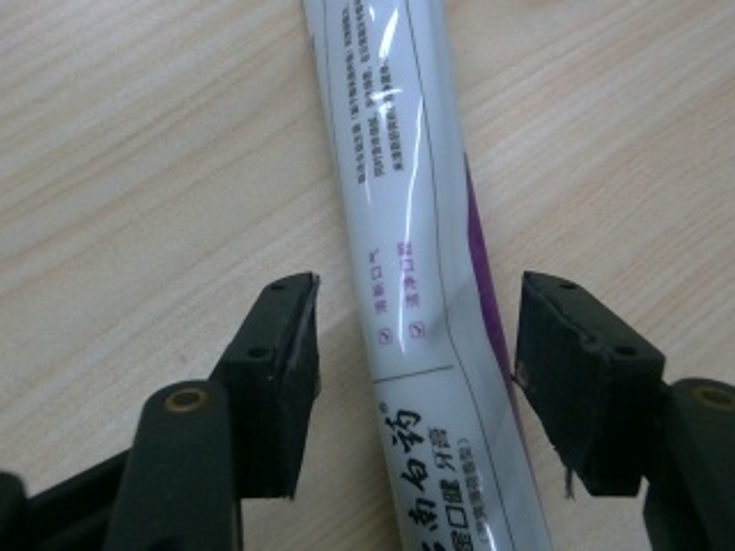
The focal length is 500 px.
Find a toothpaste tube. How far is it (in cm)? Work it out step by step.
Location: (414, 265)
Edges: (357, 289), (488, 264)
Size in pixels = sqrt((488 - 357)**2 + (289 - 264)**2) = 133 px
Actual size ~ 3.1 cm
Distance from the camera = focal length * actual size / size in pixels = 500 * 3.1 / 133 = 11.7 cm
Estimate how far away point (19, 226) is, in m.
0.134
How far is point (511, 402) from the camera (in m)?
0.093
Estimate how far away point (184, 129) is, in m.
0.140
